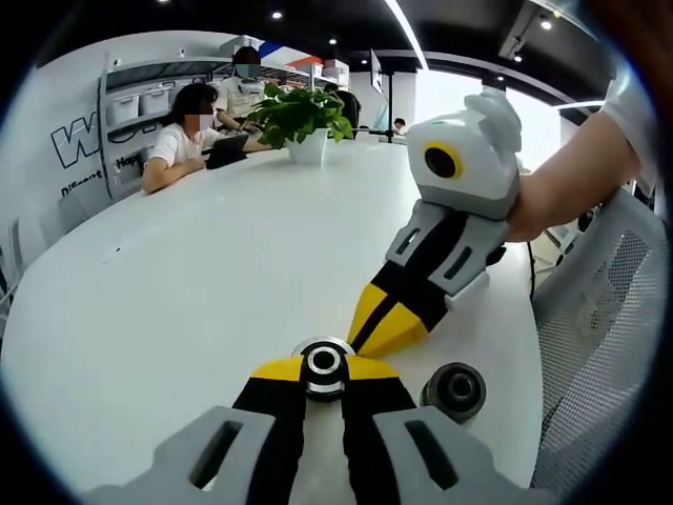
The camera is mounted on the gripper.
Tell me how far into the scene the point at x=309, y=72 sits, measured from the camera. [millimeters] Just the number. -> 2553
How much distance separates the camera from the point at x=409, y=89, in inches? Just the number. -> 149.0
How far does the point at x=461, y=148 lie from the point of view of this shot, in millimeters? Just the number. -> 101
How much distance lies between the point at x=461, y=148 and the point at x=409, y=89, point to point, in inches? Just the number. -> 215.7
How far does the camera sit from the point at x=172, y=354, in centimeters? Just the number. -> 13.4
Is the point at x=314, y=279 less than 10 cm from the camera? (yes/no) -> No.
